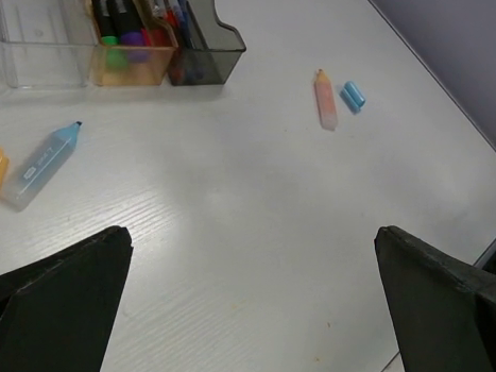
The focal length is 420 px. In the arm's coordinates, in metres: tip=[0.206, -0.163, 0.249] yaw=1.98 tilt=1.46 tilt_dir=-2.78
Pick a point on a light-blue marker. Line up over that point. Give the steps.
Light-blue marker: at (35, 172)
Spot straight below the gripper: (139, 355)
Offset right in the picture ≈ -0.115 m
Offset up in the picture ≈ 0.140 m
Picture right, in the arm's axes = (cos(yaw), sin(yaw)) = (cos(1.98), sin(1.98)) = (-0.398, 0.917)
Picture up, in the arm's axes = (-sin(yaw), cos(yaw)) = (-0.917, -0.398)
Move = offset right * picture right + offset up * picture up = -0.115 * (-0.398, 0.917) + 0.140 * (-0.917, -0.398) = (-0.083, -0.161) m
Goal = tip + move = (0.206, -0.163) + (-0.083, -0.161) = (0.123, -0.324) m
Distance to move = sqrt((-0.083)^2 + (-0.161)^2) = 0.181 m
Lined up before the move (within 0.02 m)? 0.181 >= 0.02, so no
